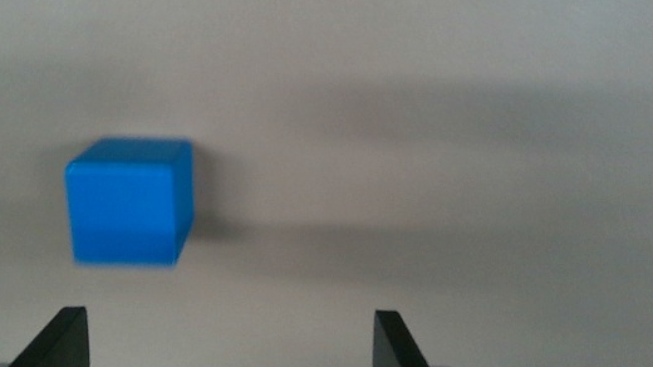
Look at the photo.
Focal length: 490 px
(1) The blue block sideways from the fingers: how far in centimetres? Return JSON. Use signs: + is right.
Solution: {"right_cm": -5.1}
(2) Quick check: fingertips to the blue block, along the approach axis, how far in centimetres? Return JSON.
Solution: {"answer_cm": 6.1}
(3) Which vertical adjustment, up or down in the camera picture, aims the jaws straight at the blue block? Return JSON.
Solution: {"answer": "up"}
